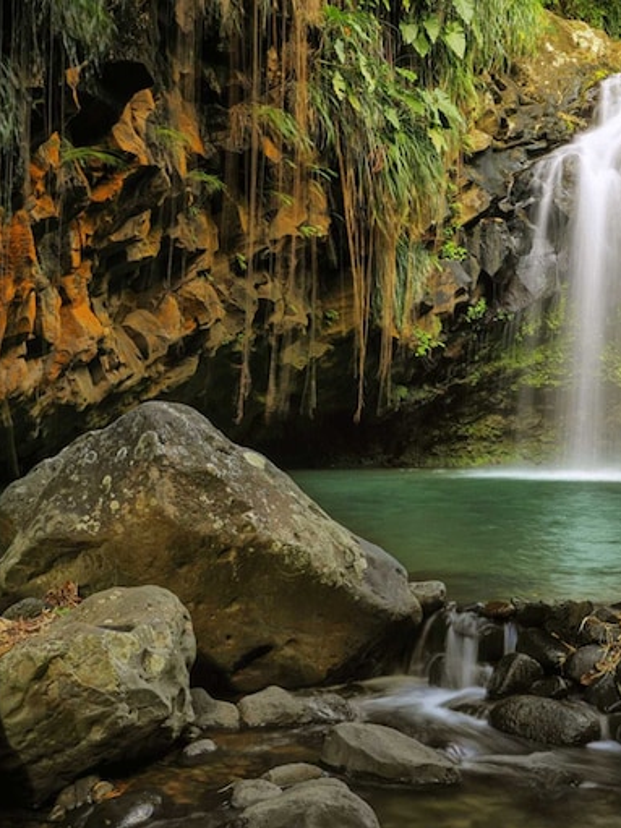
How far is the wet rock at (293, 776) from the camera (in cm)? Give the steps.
Opposite edges: (261, 777), (326, 774)
Real size: about 24.6 cm
Size in pixels = sqrt((326 - 261)^2 + (777 - 774)^2) = 65 px
Focal length: about 820 px
Distance from the camera = focal length * real size / size in pixels = 820 * 24.6 / 65 = 310.3 cm
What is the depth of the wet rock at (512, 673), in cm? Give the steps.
Opposite edges: (490, 676), (543, 676)
Real size: about 27.2 cm
Size in pixels = 543 - 490 = 53 px
Distance from the camera = focal length * real size / size in pixels = 820 * 27.2 / 53 = 420.8 cm
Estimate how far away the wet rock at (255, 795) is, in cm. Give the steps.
Opposite edges: (231, 807), (281, 787)
Real size: about 19.1 cm
Size in pixels = sqrt((281 - 231)^2 + (807 - 787)^2) = 54 px
Distance from the camera = focal length * real size / size in pixels = 820 * 19.1 / 54 = 290.0 cm
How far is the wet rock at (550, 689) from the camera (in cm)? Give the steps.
Opposite edges: (530, 687), (571, 692)
Real size: about 20.7 cm
Size in pixels = sqrt((571 - 530)^2 + (692 - 687)^2) = 41 px
Distance from the camera = focal length * real size / size in pixels = 820 * 20.7 / 41 = 414.0 cm
